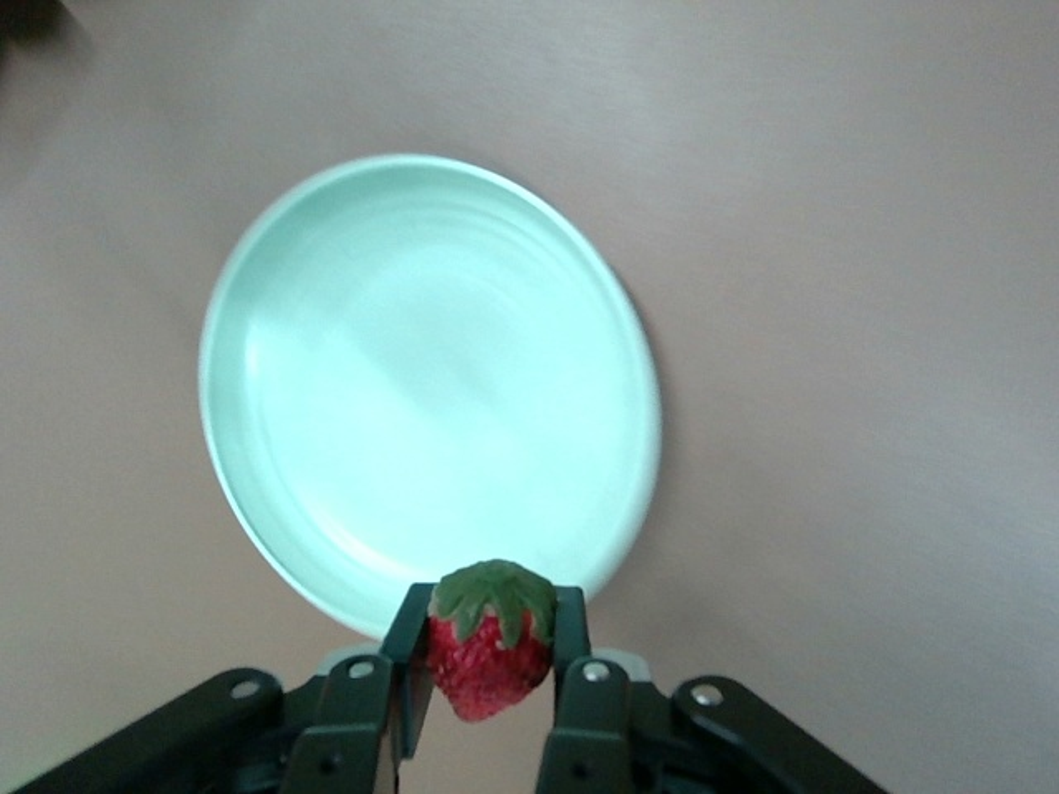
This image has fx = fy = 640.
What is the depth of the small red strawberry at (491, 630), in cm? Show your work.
True span ≈ 3.3 cm
Edge pixels: (488, 716), (494, 560)
Span in pixels = √((494 - 488)² + (716 - 560)²) = 156 px
Depth = focal length · true span / span in pixels = 640 · 3.3 / 156 = 13.5 cm
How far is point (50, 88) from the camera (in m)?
0.312
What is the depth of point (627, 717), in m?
0.106
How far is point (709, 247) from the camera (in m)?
0.239
